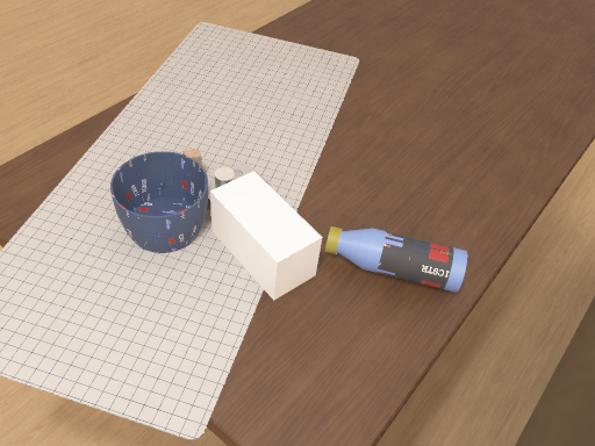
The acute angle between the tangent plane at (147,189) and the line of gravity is 13°.
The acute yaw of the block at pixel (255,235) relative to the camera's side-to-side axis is 51°.
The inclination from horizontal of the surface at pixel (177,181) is 80°.
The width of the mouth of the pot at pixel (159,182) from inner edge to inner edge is 10 centimetres.
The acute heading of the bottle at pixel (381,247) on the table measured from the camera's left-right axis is 14°.
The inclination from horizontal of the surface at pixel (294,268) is 90°.
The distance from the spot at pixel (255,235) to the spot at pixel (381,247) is 14 centimetres.
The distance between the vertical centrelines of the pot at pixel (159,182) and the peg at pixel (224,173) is 9 centimetres.
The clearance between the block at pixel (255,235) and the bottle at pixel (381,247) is 2 centimetres.
